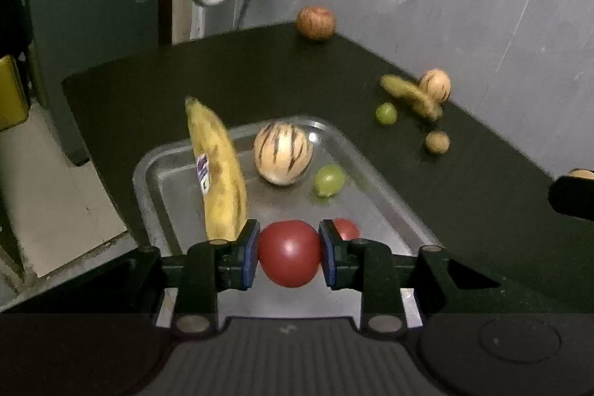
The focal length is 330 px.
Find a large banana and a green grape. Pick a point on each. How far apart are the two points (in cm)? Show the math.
Large banana: pixel (220, 178), depth: about 24.4 cm
Green grape: pixel (328, 179), depth: about 28.2 cm
Difference in the image plane: about 8.6 cm
Depth difference = 28.2 - 24.4 = 3.8 cm
Total distance = sqrt(difference in the image plane^2 + depth difference^2) = sqrt(8.6^2 + 3.8^2) = 9.4 cm
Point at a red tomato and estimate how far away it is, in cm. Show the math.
Position in the image: (289, 252)
Edges: (289, 220), (289, 288)
Apparent size = 288 - 220 = 68 px
Physical size: about 3.0 cm
Depth = focal length * physical size / apparent size = 330 * 3.0 / 68 = 14.6 cm
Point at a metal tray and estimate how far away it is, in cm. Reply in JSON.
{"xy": [379, 191], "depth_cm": 29.1}
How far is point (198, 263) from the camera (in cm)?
9.3
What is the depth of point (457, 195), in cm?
32.8
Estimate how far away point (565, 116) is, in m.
0.357
